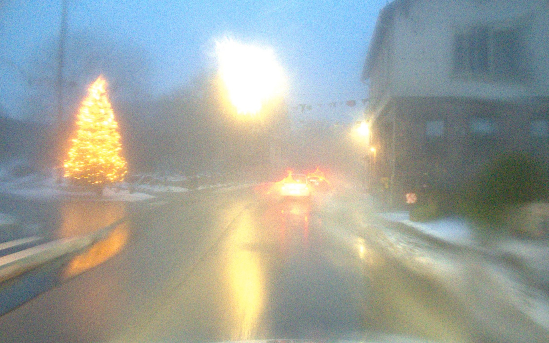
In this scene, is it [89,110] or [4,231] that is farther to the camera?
[89,110]

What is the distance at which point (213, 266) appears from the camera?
7341 mm

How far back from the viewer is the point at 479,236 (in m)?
9.33

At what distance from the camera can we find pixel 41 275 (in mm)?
7480

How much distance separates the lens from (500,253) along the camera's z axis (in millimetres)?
8310

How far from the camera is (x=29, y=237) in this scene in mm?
8697

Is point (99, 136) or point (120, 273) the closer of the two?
point (120, 273)

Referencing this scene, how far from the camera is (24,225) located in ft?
37.2

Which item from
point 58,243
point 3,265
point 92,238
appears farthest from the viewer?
point 92,238

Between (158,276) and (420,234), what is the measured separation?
6.49 metres

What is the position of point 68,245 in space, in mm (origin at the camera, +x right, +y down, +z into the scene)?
(-3927, 1366, 8607)

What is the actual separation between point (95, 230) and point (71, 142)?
12486 millimetres

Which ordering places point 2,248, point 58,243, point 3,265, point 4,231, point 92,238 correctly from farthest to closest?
1. point 4,231
2. point 92,238
3. point 58,243
4. point 2,248
5. point 3,265

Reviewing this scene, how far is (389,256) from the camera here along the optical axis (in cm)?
859

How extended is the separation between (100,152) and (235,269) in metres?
16.6

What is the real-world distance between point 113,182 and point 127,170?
32.6 inches

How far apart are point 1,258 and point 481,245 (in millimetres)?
8257

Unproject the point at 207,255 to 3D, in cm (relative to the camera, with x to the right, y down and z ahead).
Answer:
(-126, 146, 817)

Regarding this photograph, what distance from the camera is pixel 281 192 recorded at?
2437cm

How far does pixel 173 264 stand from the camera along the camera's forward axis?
7.21 m

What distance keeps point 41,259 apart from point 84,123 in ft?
52.6

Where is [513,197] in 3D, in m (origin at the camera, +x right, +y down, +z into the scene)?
(4.63, 0.55, 9.10)

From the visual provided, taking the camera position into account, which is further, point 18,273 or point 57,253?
point 57,253
